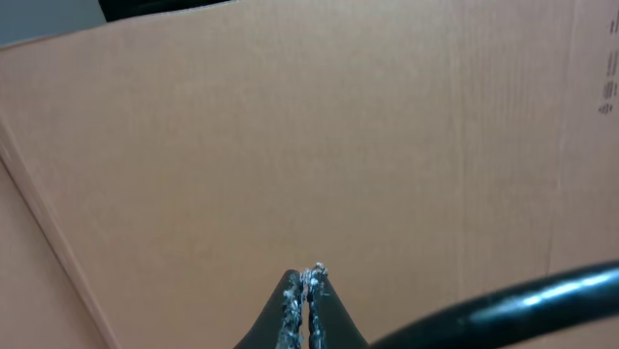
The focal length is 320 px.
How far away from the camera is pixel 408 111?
16.88 inches

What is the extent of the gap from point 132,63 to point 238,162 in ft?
0.654

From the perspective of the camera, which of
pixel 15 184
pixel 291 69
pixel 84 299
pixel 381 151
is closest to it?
pixel 291 69

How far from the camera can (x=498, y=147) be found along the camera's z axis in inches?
17.17

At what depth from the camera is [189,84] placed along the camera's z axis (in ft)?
1.446

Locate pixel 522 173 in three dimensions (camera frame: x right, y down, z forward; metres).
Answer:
(0.304, -0.001, 0.447)

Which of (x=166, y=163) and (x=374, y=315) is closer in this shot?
(x=166, y=163)

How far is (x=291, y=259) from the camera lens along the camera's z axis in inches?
20.87

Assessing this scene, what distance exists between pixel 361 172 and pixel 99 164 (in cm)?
41.0

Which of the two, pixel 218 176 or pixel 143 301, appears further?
pixel 143 301

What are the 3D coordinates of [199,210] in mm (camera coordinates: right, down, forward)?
(-178, 58, 511)

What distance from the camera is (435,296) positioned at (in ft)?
1.755

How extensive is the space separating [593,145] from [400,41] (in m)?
0.301

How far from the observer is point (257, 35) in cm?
41.1

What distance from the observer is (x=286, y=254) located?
527 mm

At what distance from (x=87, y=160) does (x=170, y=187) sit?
0.137 m

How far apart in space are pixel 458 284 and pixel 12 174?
787 millimetres

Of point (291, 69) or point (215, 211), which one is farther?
point (215, 211)

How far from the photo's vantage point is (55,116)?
47.5 centimetres

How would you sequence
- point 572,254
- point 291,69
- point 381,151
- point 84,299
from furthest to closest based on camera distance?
point 84,299, point 572,254, point 381,151, point 291,69

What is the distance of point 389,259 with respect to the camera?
0.515 metres

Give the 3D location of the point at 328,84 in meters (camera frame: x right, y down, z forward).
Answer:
(0.026, -0.121, 0.425)

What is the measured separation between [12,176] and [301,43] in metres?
0.555
